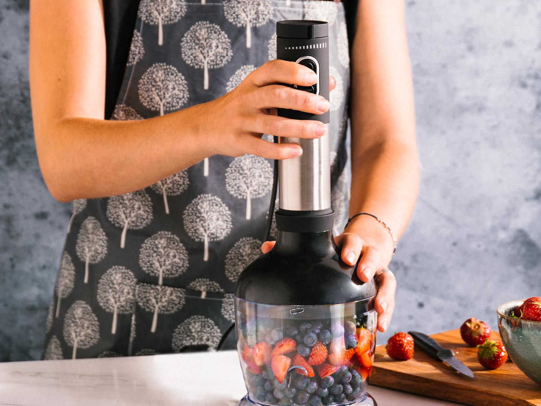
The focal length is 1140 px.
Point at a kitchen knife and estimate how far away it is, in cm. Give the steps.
Location: (438, 352)
Opposite edges: (409, 332), (474, 376)
Span in pixels = √((474 − 409)² + (376 − 332)²) = 78 px
Actual span ≈ 8.2 cm
Distance = focal length × actual span ÷ span in pixels = 1140 × 8.2 ÷ 78 = 119.8 cm
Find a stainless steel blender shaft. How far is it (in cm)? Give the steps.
Location: (305, 175)
Opposite edges: (298, 209), (324, 123)
Span in pixels = √((324 − 298)² + (209 − 123)²) = 90 px
Actual span ≈ 7.9 cm
Distance = focal length × actual span ÷ span in pixels = 1140 × 7.9 ÷ 90 = 100.1 cm
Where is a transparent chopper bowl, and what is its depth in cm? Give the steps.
Location: (296, 380)
Opposite edges: (241, 360), (372, 363)
Span in pixels = √((372 − 241)² + (363 − 360)²) = 131 px
Actual span ≈ 11.7 cm
Distance = focal length × actual span ÷ span in pixels = 1140 × 11.7 ÷ 131 = 101.8 cm
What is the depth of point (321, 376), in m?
1.010
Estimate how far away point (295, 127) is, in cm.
97.2
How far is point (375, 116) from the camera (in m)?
1.422
